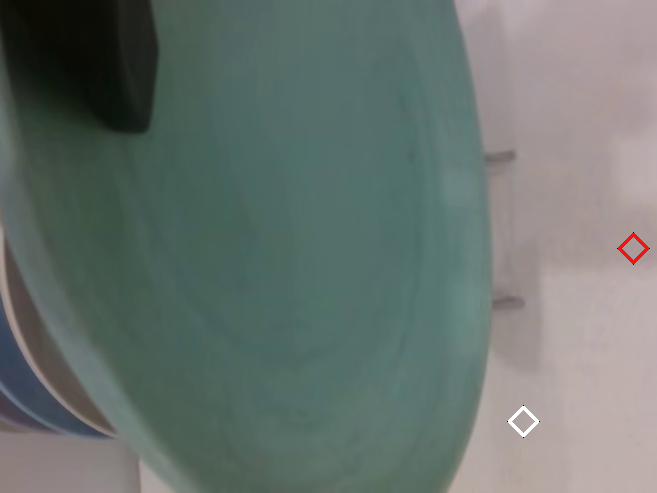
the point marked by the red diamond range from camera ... 0.341 m
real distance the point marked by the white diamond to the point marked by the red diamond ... 0.116 m
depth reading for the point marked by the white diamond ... 0.365 m
